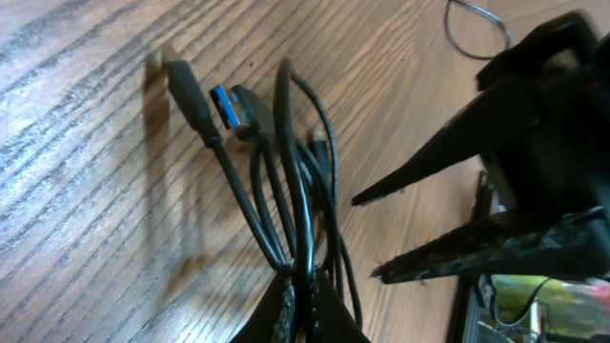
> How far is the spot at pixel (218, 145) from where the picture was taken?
5.5 inches
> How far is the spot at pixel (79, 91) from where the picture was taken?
4.4 inches
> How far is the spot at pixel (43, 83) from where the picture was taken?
4.1 inches
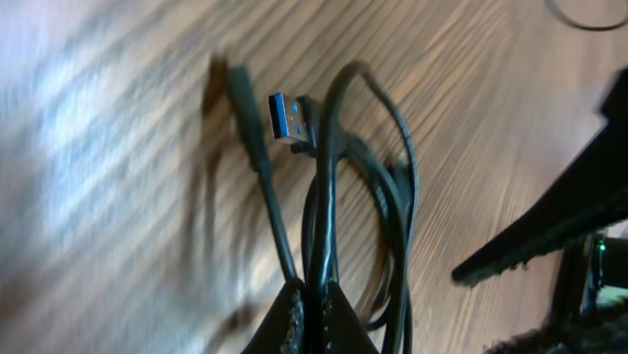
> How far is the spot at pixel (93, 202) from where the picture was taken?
4.2 inches
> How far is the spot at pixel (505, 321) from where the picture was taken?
12.8 inches
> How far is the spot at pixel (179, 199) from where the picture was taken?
4.9 inches
